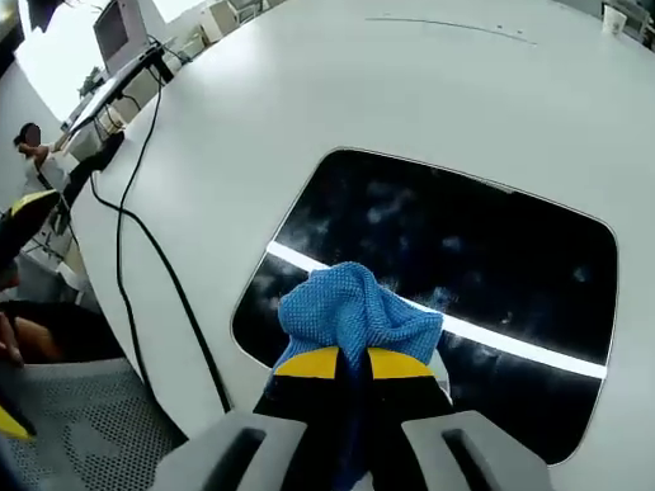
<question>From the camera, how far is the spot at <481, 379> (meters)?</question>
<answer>Somewhere near 0.105m.</answer>
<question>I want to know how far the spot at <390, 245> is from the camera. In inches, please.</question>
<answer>Somewhere near 5.9in.</answer>
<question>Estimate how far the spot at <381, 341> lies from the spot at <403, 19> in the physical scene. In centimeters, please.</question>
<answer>That's roughly 47.7cm.</answer>
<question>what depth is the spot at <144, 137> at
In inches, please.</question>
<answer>That's 14.3in.</answer>
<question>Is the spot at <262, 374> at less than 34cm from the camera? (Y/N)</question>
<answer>Y</answer>
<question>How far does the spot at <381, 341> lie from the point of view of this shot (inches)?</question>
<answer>Approximately 4.1in.</answer>
